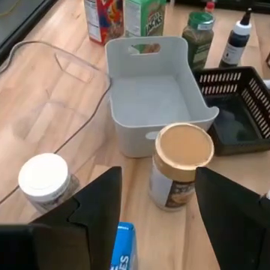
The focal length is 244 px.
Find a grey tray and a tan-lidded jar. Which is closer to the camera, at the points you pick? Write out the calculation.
Grey tray: at (154, 98), depth ≈ 43.5 cm
Tan-lidded jar: at (180, 165), depth ≈ 23.2 cm
Depths: 23.2 < 43.5
Answer: tan-lidded jar
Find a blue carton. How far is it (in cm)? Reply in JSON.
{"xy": [122, 246], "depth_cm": 17.2}
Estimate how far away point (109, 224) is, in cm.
8.1
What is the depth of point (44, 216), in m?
0.063
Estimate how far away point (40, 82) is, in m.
0.459
